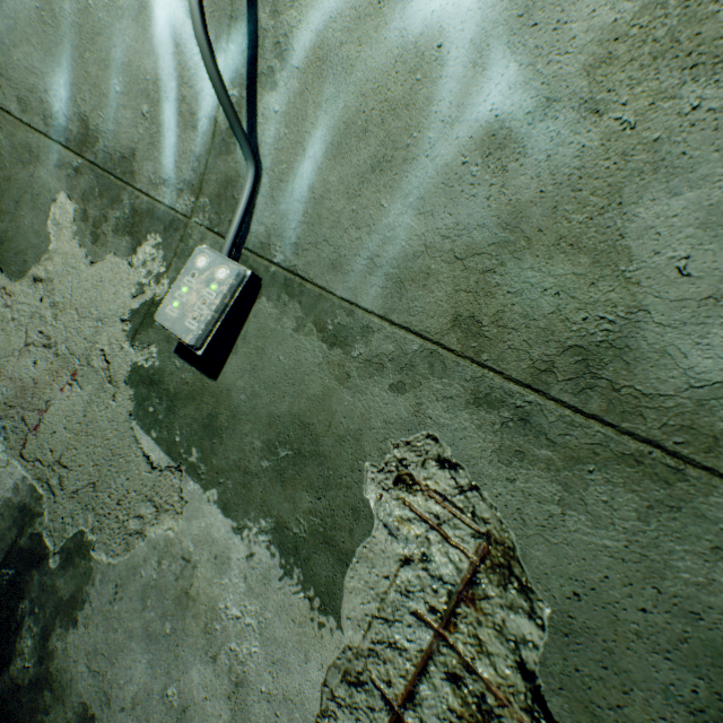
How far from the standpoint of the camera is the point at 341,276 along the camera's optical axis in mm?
1364

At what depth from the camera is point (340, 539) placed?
118cm

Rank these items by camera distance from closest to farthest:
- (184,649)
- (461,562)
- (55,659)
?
(461,562)
(184,649)
(55,659)

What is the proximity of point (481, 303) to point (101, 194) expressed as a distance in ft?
6.63

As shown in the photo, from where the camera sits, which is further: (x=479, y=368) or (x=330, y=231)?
(x=330, y=231)

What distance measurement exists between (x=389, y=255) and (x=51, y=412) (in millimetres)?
1930

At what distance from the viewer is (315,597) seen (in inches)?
46.3

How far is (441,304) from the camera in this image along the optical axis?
3.69ft

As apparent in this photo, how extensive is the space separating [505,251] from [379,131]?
0.61 m

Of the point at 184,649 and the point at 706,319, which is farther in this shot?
the point at 184,649

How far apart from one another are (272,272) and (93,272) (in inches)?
44.1

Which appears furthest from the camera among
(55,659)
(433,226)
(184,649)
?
(55,659)

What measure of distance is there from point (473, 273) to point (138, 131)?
1.81m

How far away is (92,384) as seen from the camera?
6.05 feet

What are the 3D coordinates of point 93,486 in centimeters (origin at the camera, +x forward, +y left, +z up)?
(176, 131, -61)

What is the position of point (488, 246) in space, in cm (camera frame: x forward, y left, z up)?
(103, -36, 33)

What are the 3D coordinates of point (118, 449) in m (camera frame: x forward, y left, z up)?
(1.75, 1.18, -0.42)

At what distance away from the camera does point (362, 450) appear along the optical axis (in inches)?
47.9

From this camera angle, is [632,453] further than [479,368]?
No

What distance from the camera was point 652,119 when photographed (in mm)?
772

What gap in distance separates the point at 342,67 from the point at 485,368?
3.67 ft

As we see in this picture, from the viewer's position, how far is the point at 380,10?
3.60ft

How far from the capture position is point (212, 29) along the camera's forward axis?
4.77 feet
